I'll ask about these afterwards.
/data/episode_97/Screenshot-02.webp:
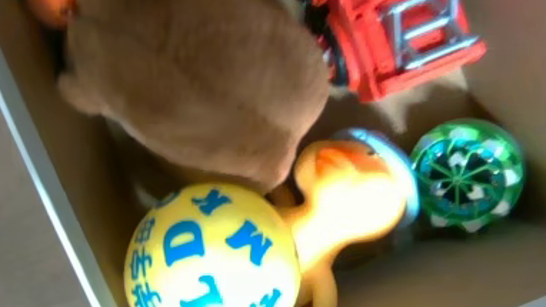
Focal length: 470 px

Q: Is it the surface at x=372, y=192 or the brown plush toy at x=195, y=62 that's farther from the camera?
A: The surface at x=372, y=192.
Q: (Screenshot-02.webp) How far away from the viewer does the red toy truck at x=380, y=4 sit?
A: 182 millimeters.
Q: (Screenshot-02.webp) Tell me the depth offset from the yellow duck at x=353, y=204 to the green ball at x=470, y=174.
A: 34 millimeters.
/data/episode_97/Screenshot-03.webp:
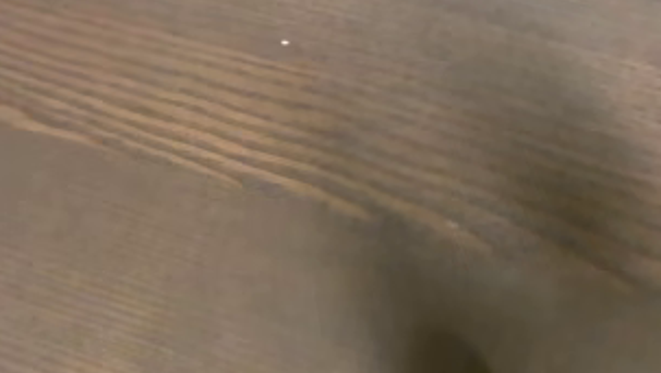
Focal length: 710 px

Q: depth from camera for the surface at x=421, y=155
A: 379 millimeters.
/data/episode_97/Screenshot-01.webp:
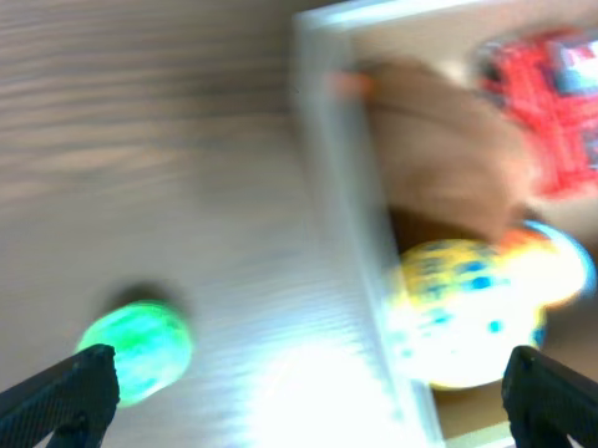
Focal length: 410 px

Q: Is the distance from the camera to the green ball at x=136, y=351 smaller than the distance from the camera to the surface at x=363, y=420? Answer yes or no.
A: Yes.
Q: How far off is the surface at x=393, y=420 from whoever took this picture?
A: 261 millimeters.
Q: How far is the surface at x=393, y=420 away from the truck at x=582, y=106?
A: 214 millimeters.
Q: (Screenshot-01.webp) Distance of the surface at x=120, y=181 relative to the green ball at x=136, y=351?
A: 104 millimeters.
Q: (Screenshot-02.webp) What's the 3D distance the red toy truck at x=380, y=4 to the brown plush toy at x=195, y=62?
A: 77 millimeters.
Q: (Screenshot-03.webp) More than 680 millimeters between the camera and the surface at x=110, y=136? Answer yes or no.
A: No.
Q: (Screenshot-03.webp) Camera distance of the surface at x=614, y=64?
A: 393 millimeters.
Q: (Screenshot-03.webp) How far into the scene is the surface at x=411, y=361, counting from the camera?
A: 328 millimeters.
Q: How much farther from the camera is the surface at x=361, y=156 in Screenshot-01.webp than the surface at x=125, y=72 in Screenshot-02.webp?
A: 42 millimeters.
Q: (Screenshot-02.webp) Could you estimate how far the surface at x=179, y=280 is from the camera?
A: 146 millimeters.
